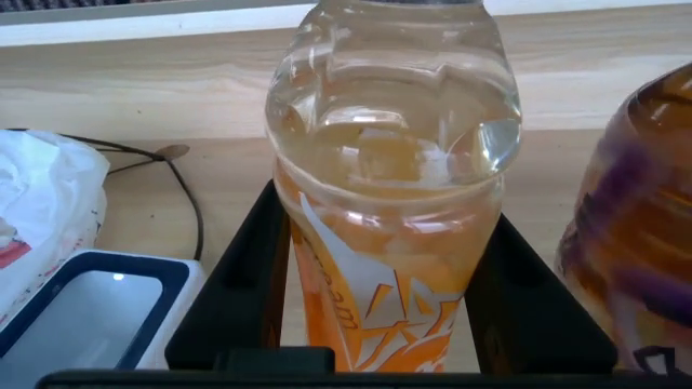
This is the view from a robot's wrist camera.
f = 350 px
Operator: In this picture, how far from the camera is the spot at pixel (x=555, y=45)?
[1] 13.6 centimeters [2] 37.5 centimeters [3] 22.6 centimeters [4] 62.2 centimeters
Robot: 2
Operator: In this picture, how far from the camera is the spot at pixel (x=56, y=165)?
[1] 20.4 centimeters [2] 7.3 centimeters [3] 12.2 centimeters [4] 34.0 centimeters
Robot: 4
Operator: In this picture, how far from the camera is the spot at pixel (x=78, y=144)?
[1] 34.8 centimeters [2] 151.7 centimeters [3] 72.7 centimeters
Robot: 1
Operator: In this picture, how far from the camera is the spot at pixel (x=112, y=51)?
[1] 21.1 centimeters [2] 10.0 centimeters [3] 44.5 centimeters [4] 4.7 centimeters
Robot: 3
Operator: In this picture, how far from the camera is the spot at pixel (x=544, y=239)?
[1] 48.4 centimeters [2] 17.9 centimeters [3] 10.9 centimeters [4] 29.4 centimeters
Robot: 4
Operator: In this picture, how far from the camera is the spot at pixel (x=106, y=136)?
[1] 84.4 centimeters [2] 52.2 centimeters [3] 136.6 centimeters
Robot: 2
